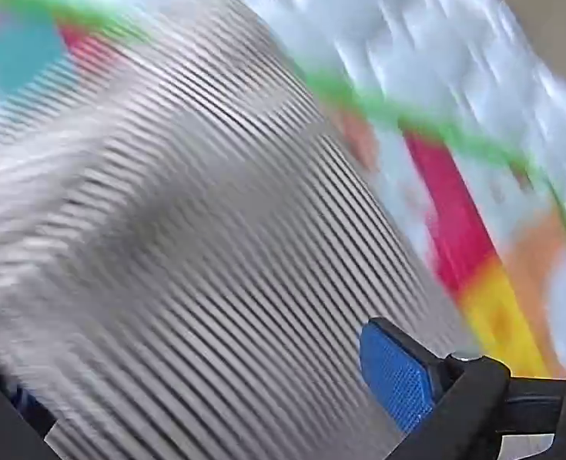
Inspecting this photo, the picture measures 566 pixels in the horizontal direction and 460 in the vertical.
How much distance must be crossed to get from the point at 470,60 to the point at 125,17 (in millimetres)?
291

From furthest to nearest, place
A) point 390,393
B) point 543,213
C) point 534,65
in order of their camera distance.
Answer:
point 534,65 → point 543,213 → point 390,393

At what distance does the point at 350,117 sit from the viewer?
28.0 cm

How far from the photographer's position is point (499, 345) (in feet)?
0.997

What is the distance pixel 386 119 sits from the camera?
0.299 metres

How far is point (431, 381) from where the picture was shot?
0.107 m

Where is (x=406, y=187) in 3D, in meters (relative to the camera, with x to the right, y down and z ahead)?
(0.063, -0.021, 0.290)

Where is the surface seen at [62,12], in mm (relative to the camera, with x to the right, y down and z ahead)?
(-82, -82, 196)

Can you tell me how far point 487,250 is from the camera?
12.73 inches

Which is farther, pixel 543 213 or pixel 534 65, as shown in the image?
pixel 534 65

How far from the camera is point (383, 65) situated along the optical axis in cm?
33.1

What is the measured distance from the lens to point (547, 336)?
34.0cm

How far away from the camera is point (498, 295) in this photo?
316mm

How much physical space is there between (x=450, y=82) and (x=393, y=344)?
298 mm

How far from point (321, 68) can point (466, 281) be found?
0.137 metres

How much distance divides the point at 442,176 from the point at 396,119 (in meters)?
0.042

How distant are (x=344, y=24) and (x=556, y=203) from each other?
0.209 metres

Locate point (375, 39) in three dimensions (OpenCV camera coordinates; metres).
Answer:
(0.058, -0.115, 0.339)

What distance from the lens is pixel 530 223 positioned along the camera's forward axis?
1.196ft

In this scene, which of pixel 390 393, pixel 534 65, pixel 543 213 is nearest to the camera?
pixel 390 393

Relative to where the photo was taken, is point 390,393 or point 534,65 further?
point 534,65

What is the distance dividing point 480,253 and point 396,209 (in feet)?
0.238
